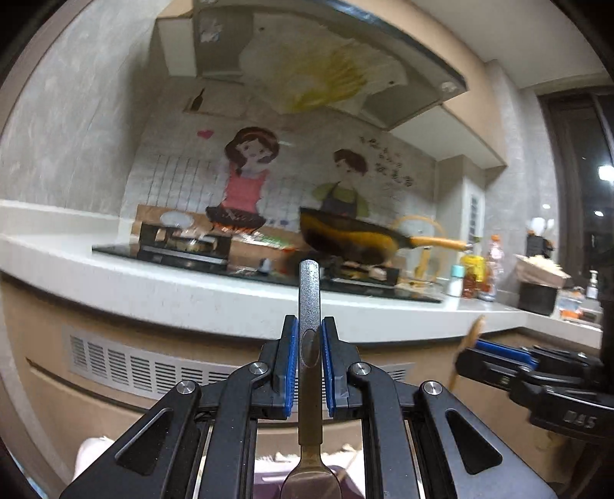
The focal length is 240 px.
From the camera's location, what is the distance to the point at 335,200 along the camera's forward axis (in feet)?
2.983

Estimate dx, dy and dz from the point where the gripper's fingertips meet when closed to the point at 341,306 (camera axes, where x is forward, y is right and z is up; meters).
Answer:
(0.153, 0.042, -0.023)

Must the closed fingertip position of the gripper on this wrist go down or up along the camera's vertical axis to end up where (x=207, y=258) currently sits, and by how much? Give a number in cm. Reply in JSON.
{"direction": "up", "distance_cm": 3.7}

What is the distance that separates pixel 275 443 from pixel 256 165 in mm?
825

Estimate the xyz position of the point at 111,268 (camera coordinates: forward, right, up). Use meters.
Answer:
(0.192, -0.215, -0.010)

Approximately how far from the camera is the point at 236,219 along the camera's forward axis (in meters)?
0.797

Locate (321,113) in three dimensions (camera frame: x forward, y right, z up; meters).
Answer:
(0.853, 0.057, 0.613)

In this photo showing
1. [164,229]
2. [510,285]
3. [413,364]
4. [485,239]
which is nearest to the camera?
[413,364]

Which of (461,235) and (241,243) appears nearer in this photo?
(241,243)

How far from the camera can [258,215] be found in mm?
820

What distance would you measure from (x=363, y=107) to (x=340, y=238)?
0.659m

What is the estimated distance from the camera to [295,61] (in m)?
0.540

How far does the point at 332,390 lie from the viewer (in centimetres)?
7.2

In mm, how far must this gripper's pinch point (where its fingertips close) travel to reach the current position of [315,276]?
26

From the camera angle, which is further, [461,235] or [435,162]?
[435,162]

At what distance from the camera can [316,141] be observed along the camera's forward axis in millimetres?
859

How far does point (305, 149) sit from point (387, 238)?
53.5 centimetres

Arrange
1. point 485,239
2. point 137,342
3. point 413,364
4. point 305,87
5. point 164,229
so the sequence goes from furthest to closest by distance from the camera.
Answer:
point 485,239 → point 305,87 → point 164,229 → point 413,364 → point 137,342

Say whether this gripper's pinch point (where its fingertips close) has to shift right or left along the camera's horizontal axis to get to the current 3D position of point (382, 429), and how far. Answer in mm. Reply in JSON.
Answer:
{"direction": "right", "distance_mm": 21}

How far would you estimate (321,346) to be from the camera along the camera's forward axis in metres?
0.108

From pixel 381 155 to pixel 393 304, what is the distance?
84.7 centimetres

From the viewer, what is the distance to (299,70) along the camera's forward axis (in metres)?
0.568

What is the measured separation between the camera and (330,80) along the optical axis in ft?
1.930

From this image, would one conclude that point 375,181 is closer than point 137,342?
No

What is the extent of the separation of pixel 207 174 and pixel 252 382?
826mm

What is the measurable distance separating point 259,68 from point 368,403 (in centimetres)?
90.3

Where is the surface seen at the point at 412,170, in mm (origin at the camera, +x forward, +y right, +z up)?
(1022, 513, 437)
